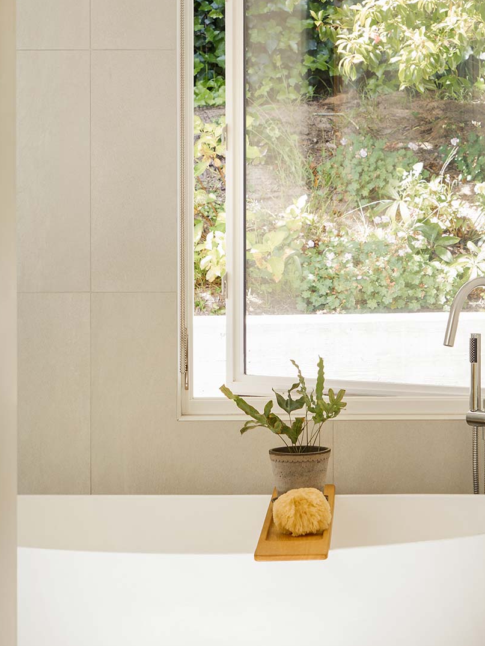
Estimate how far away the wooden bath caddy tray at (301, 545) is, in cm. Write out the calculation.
Edges: (261, 528), (332, 527)
Actual size ≈ 16.3 cm
Apparent size = sqrt((332 - 261)^2 + (528 - 527)^2) = 71 px
Focal length ≈ 1190 px
Depth = focal length * actual size / apparent size = 1190 * 16.3 / 71 = 273.2 cm
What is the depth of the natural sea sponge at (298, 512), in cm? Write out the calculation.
Edges: (272, 512), (331, 512)
Actual size ≈ 14.4 cm
Apparent size = 331 - 272 = 59 px
Depth = focal length * actual size / apparent size = 1190 * 14.4 / 59 = 290.4 cm
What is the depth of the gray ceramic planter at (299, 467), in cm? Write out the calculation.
Edges: (268, 453), (331, 453)
Actual size ≈ 16.6 cm
Apparent size = 331 - 268 = 63 px
Depth = focal length * actual size / apparent size = 1190 * 16.6 / 63 = 313.6 cm
